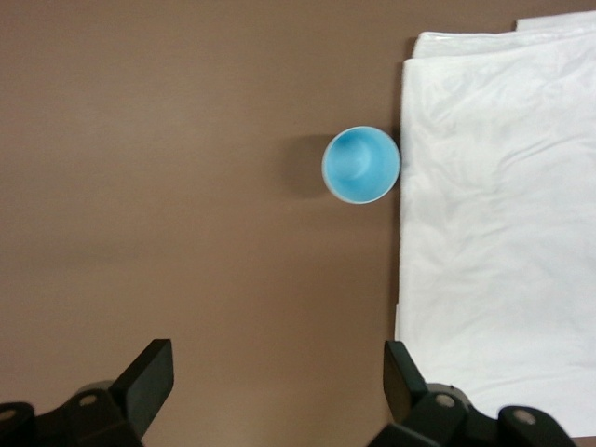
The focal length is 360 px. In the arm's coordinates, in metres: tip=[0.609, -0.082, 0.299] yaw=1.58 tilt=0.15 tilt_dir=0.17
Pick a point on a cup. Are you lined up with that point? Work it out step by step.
Cup: at (360, 165)
Where the gripper would land: (287, 221)
Error right in the picture ≈ 0.091 m
Error up in the picture ≈ 0.069 m
Picture right, in the arm's axes = (cos(yaw), sin(yaw)) = (cos(1.58), sin(1.58)) = (-0.009, 1.000)
Picture up, in the arm's axes = (-sin(yaw), cos(yaw)) = (-1.000, -0.009)
Move = error right × picture right + error up × picture up = 0.091 × (-0.009, 1.000) + 0.069 × (-1.000, -0.009) = (-0.070, 0.090) m
New position = tip + move = (0.609, -0.082) + (-0.070, 0.090) = (0.539, 0.008) m
Distance to move = √((-0.070)² + 0.090²) = 0.114 m
Lined up (within 0.02 m)? 0.114 ≥ 0.02, so no
